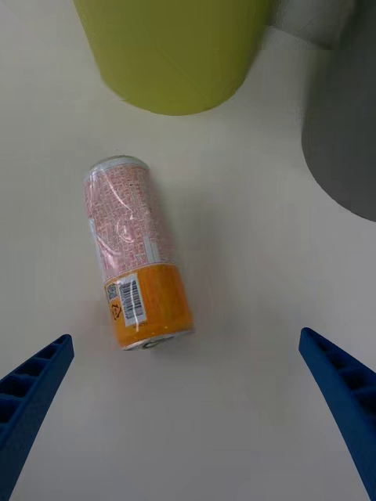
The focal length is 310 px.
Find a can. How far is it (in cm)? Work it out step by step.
Pixel: (137, 254)
Opposite edges: (100, 260), (171, 241)
Size in pixels = sqrt((171 - 100)**2 + (260 - 241)**2) = 73 px
Real size ~ 4.9 cm
Distance from the camera = focal length * real size / size in pixels = 310 * 4.9 / 73 = 20.8 cm
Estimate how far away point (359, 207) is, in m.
0.261
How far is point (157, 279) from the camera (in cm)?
19.1
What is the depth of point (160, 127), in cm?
28.8
